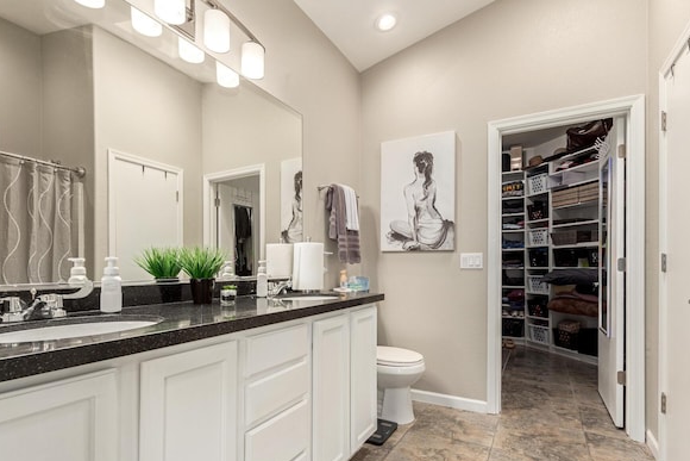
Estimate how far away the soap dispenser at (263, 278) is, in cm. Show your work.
Opposite edges: (262, 259), (262, 297)
True size ≈ 19.9 cm
Apparent size = 297 − 259 = 38 px
Focal length ≈ 370 px
Depth = focal length × true size ÷ apparent size = 370 × 19.9 ÷ 38 = 193.8 cm
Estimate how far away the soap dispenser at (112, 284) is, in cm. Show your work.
Opposite edges: (111, 256), (110, 313)
True size ≈ 19.4 cm
Apparent size = √((111 − 110)² + (313 − 256)²) = 57 px
Depth = focal length × true size ÷ apparent size = 370 × 19.4 ÷ 57 = 125.9 cm
